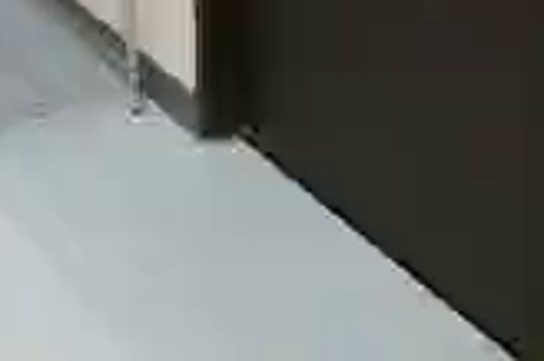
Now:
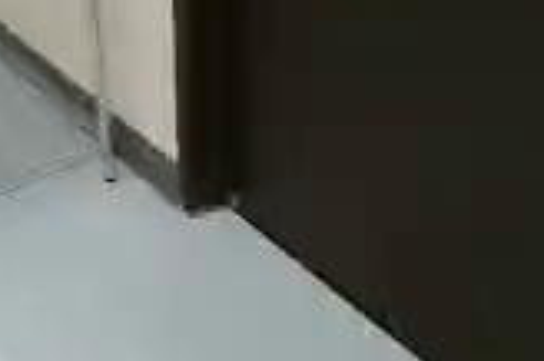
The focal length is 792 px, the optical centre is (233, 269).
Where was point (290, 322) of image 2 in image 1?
[284, 230]
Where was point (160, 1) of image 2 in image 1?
out of view
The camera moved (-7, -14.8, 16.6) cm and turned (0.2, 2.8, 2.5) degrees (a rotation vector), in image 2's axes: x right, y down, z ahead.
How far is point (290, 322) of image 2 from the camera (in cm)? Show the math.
Match in image 1: (284, 230)
Lens distortion: small
Corrected for the turn = (284, 230) rotated by (-0.2, -2.8, -2.5) degrees = (244, 232)
Parallax in y = 232 - 322 = -90 px
Pixels from centre = 232 - 269 = -37 px
Depth = (focal length * move down - pixels from centre * move ahead) / parallax = (792 * (-14.8) - (-37) * 16.6) / (-90) = (-11721.6 - (-614.2)) / (-90) = -11107.4 / (-90) = 123.4 cm
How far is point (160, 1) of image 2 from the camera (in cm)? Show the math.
Match in image 1: out of view, so can't triangulate
Estimated depth: about 121.4 cm
